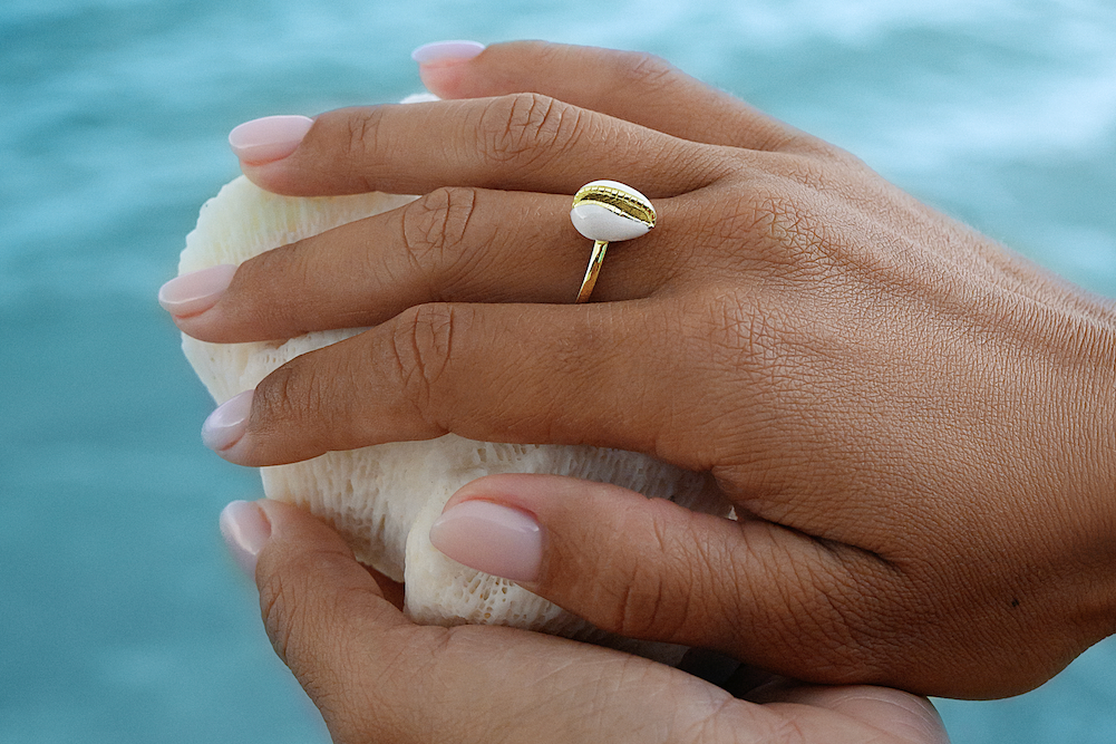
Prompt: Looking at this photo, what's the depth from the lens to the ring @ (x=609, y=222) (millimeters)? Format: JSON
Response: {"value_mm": 278}

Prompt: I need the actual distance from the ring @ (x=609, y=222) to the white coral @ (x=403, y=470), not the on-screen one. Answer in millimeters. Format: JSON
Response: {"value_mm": 51}

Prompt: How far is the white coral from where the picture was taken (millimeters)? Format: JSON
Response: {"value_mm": 291}

